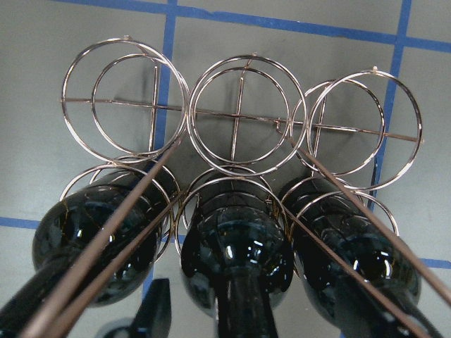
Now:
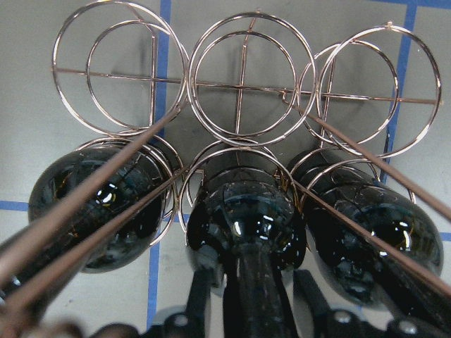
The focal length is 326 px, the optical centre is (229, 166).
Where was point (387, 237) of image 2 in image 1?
[370, 266]
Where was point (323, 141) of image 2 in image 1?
[313, 171]
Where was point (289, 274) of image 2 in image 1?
[276, 296]
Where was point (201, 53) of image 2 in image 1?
[201, 87]
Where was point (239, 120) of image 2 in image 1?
[234, 147]
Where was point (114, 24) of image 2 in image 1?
[120, 57]
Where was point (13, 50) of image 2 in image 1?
[22, 74]
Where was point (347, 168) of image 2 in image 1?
[335, 197]
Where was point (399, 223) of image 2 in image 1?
[381, 253]
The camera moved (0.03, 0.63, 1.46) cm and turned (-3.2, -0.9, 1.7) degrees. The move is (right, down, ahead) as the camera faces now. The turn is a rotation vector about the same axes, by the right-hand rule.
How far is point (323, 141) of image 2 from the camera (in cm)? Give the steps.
In image 1: (313, 171)
Lens distortion: small
Without the rotation = (313, 171) rotated by (3.2, 0.9, -1.7) degrees = (318, 150)
Disparity in y = 150 − 141 = 9 px, too small to triangulate
Estimated depth ≈ 33.3 cm
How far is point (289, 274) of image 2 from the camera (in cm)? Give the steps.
In image 1: (276, 296)
Lens distortion: small
Without the rotation = (276, 296) rotated by (3.2, 0.9, -1.7) degrees = (284, 274)
Disparity in x = 284 − 289 = -5 px, too small to triangulate
Estimated depth ≈ 17.4 cm
